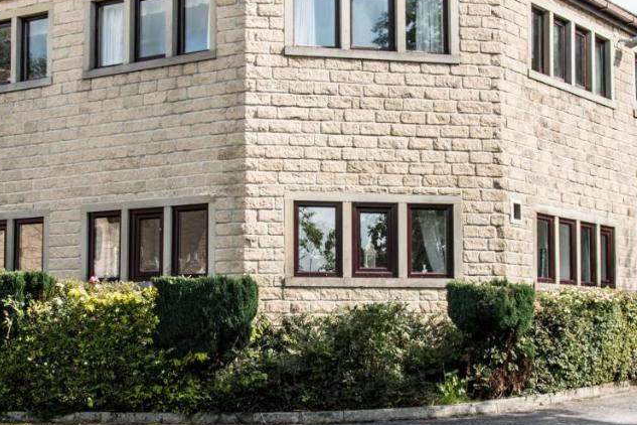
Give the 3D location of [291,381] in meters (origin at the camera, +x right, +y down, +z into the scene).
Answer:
(-0.32, 2.02, 14.53)

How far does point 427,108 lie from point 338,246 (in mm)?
2392

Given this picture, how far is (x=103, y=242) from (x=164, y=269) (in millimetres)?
1437

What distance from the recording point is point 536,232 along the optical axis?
18656mm

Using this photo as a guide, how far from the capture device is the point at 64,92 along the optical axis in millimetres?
19069

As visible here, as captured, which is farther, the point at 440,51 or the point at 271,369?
the point at 440,51

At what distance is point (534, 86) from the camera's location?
1875 cm

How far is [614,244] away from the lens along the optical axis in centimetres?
2113

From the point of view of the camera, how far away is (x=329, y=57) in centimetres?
1735

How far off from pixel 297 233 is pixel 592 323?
437 cm

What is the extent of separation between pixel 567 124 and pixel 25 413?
9908 mm

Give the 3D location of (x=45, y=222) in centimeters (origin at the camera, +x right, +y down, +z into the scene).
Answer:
(-425, 15, 1904)

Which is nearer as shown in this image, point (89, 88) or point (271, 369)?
point (271, 369)

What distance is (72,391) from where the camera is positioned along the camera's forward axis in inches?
565

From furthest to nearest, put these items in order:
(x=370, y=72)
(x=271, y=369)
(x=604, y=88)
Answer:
(x=604, y=88)
(x=370, y=72)
(x=271, y=369)

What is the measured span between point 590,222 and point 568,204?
0.97 metres

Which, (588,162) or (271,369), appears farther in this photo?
(588,162)

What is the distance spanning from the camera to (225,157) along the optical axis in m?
17.2

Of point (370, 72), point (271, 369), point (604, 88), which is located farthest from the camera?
point (604, 88)

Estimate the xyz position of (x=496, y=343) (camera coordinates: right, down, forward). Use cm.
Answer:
(226, 166, 1530)

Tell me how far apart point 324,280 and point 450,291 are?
95.0 inches

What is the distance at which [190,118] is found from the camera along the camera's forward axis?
17613 mm

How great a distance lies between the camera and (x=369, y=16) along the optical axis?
58.1 ft
